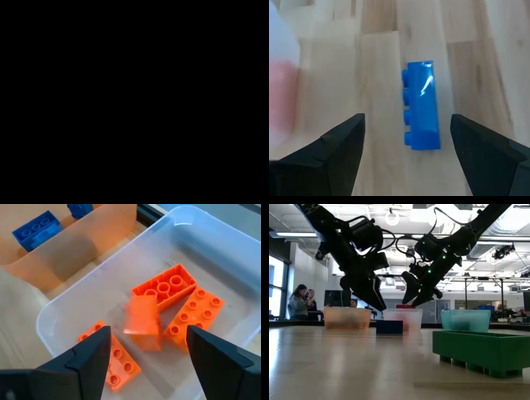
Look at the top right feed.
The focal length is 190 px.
Ignoring sideways offset, the blue block at (422, 105) is ahead of the fingertips along the tool axis by 3.0 centimetres.
For the fingers to line up with the blue block at (422, 105), the hand should shift 1.0 centimetres right.
